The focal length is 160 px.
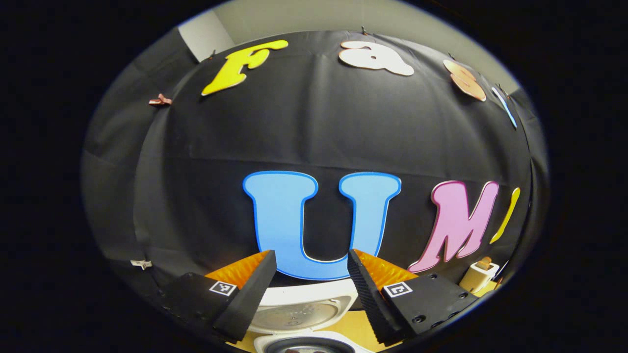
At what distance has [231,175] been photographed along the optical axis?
0.34 m

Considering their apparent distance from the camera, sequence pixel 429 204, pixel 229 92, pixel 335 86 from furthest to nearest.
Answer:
pixel 229 92, pixel 335 86, pixel 429 204

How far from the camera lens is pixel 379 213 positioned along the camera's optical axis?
0.30 metres

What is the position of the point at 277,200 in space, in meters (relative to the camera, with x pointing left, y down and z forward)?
(0.077, 0.052, 0.323)

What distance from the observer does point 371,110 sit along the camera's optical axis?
311 mm

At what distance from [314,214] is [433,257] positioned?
0.38 metres

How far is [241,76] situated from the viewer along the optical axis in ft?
1.16

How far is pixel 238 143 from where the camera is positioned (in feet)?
1.11

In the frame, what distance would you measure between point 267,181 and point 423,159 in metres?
0.35

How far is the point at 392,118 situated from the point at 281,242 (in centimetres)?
41.2

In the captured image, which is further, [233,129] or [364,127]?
[233,129]

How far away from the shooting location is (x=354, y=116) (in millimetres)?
315

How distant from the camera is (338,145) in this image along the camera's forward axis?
1.035 ft

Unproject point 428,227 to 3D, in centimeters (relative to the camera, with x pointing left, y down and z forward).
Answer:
(-28.2, 13.6, 29.4)

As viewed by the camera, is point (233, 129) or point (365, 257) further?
point (233, 129)

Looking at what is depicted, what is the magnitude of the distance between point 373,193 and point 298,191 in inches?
6.07

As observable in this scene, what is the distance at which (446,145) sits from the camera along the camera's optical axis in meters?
0.28

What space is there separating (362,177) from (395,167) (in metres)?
0.08

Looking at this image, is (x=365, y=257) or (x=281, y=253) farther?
(x=281, y=253)

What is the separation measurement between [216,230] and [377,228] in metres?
0.41

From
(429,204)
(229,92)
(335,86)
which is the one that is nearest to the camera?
(429,204)

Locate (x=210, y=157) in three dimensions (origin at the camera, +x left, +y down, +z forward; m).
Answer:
(0.273, -0.066, 0.345)

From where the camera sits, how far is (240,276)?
0.08 m
